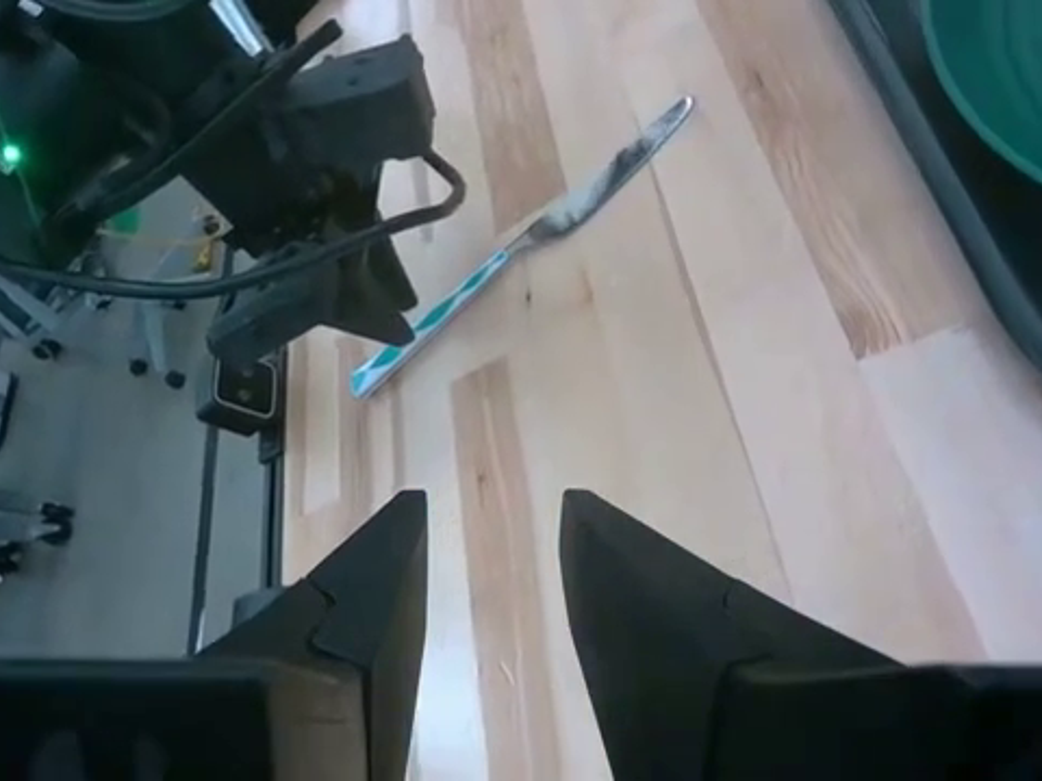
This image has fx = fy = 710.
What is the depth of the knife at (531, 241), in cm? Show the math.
Actual span ≈ 23.2 cm
Edge pixels: (350, 389), (687, 116)
Span in the image = sqrt((687 - 350)^2 + (389 - 116)^2) = 434 px
Distance = focal length * actual span / span in the image = 710 * 23.2 / 434 = 38.0 cm
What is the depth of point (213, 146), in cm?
27.5
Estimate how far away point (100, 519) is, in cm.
263.6
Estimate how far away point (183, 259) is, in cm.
273.8
